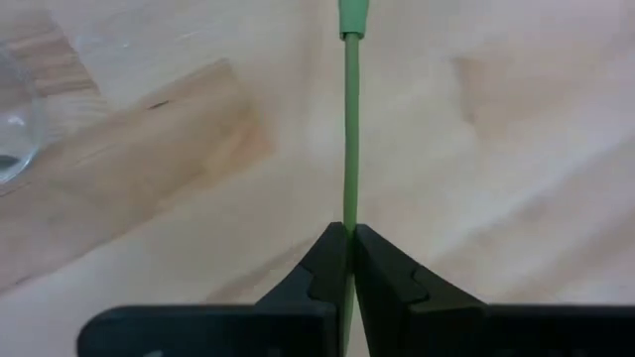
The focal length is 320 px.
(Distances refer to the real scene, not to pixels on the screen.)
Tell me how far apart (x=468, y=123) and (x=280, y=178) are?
100mm

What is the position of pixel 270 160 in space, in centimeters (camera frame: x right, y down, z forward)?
(-2.2, -1.0, 14.4)

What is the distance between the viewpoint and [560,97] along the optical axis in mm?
174

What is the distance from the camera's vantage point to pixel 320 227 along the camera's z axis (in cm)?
15.6

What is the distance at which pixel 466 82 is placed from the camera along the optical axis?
15.9 centimetres

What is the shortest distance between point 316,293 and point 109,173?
0.368 ft

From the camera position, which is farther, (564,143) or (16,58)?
(564,143)

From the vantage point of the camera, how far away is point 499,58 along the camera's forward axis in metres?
0.160

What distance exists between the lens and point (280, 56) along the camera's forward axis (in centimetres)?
13.7

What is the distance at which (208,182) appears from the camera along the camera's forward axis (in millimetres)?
140

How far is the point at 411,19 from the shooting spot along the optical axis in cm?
14.6

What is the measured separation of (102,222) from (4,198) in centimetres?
3.5

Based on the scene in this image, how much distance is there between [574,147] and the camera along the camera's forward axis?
183 millimetres

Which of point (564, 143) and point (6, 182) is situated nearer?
point (6, 182)

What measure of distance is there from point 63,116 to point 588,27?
0.828ft

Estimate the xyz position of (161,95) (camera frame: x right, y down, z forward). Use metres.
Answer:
(-0.064, -0.035, 0.129)

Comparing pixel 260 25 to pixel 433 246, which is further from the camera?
pixel 433 246
